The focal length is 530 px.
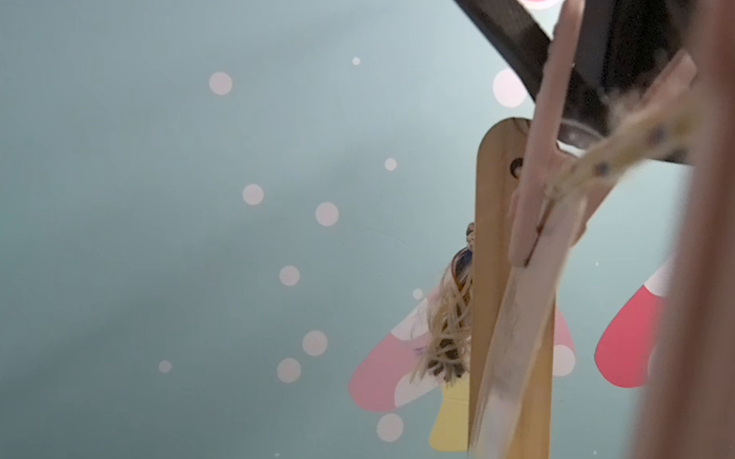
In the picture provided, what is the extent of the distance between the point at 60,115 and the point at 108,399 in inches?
7.61

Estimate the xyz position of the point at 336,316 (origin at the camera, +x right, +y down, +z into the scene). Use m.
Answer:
(-0.020, 0.065, 0.435)

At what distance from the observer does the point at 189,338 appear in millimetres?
430

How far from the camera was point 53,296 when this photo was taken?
424 millimetres

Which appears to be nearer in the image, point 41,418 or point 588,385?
point 41,418

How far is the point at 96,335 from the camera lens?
42.6 cm

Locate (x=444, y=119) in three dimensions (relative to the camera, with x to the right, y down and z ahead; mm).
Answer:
(67, -86, 438)

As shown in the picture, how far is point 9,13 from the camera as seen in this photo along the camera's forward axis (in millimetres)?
423

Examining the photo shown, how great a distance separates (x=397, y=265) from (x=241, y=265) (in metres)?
0.119

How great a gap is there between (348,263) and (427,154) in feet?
0.344

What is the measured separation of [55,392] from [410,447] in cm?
26.2

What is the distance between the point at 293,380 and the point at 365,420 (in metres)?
0.066

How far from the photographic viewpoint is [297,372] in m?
0.434

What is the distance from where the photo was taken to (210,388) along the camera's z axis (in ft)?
1.413

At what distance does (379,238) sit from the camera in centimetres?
43.6

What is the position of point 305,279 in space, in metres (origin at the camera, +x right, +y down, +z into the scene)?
(-0.043, 0.037, 0.433)

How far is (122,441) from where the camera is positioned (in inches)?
16.83

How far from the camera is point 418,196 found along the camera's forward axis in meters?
0.437

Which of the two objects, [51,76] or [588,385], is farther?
[588,385]

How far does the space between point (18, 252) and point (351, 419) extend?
0.858 ft
